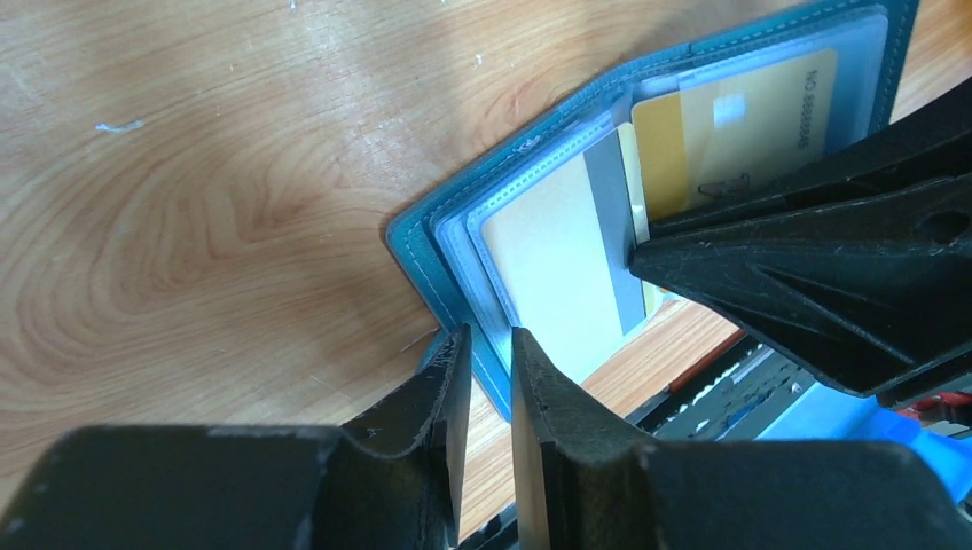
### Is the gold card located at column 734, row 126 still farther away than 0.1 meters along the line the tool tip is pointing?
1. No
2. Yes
1

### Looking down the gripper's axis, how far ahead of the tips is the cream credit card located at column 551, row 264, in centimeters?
1.8 centimeters.

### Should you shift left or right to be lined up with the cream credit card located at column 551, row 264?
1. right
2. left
1

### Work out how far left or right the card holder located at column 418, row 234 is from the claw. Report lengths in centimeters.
Left: 1.8 centimeters.

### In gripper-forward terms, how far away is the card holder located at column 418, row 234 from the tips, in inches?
0.4 inches.

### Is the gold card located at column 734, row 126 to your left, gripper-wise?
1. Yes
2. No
2

